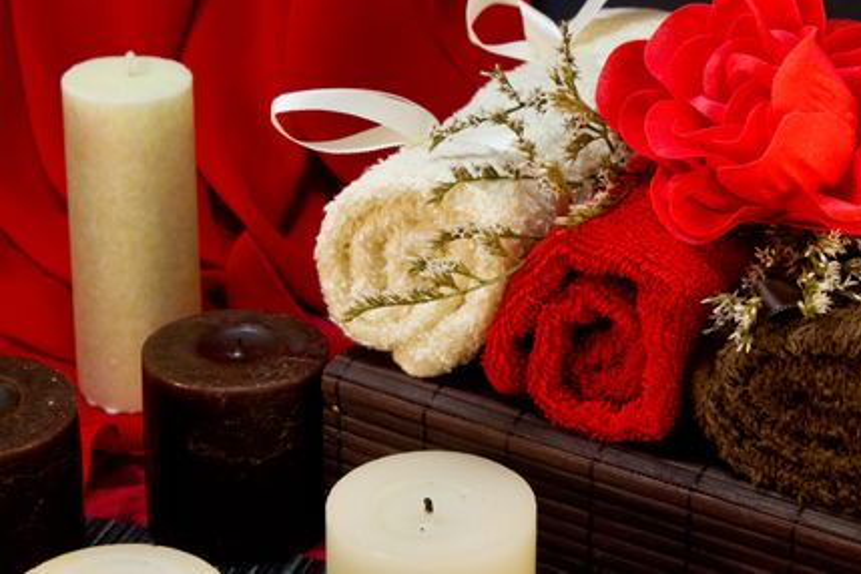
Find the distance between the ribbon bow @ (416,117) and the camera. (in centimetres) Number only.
116.5
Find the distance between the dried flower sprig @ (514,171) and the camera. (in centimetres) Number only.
109.6
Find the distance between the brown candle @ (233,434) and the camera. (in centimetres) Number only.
113.2
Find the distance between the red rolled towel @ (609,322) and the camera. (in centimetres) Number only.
106.5
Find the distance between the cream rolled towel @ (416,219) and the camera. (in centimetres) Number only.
110.4
